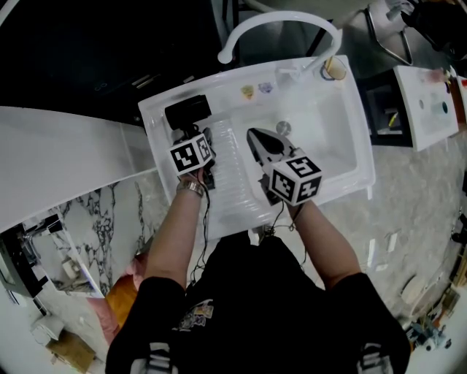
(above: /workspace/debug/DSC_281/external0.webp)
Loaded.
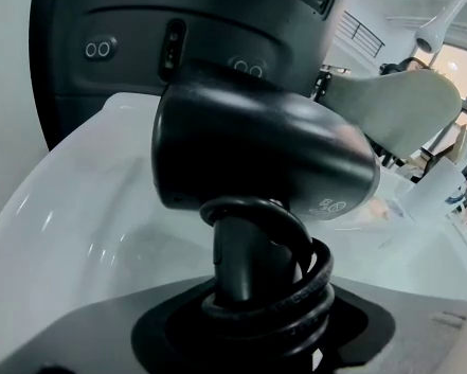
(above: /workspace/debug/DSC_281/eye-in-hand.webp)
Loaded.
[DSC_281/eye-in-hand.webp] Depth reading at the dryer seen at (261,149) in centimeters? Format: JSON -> {"value_cm": 8.5}
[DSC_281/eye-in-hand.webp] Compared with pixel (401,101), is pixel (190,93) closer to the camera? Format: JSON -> {"value": true}
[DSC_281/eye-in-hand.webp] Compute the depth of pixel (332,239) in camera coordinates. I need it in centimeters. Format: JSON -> {"value_cm": 12.5}
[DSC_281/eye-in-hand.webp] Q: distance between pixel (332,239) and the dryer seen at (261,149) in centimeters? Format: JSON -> {"value_cm": 10.9}
